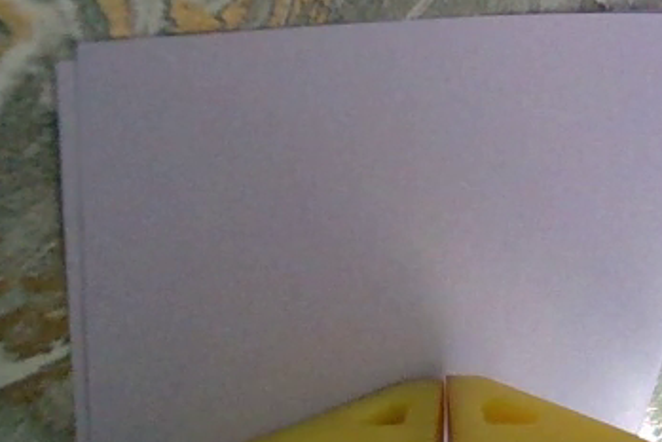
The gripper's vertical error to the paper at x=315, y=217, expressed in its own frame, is 3.6 cm up.
